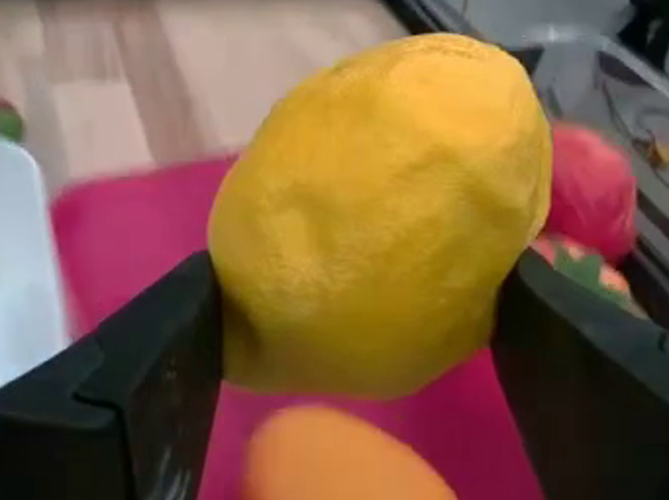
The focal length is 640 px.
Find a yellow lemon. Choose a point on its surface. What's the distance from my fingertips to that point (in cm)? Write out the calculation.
Where the fingertips would meet: at (356, 279), depth ~ 10.9 cm
Yellow lemon: at (383, 216), depth ~ 8.6 cm
Ahead = object depth - fingertip depth = 8.6 - 10.9 = -2.3 cm
Right of the fingertips ~ 0.1 cm
Down from the fingertips ~ -1.2 cm
Total distance = sqrt(ahead**2 + right**2 + down**2) = sqrt((-2.3)**2 + 0.1**2 + (-1.2)**2) = 2.6 cm
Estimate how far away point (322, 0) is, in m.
0.513
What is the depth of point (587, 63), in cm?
227.7
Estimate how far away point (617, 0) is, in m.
2.772
